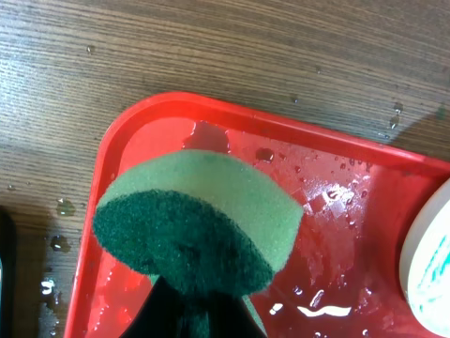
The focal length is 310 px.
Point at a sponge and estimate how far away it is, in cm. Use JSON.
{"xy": [197, 220], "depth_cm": 7.1}
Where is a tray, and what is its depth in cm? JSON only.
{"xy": [363, 183], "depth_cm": 23.1}
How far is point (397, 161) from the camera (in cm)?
22.1
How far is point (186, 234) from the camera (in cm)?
7.3
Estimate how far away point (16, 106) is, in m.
0.177
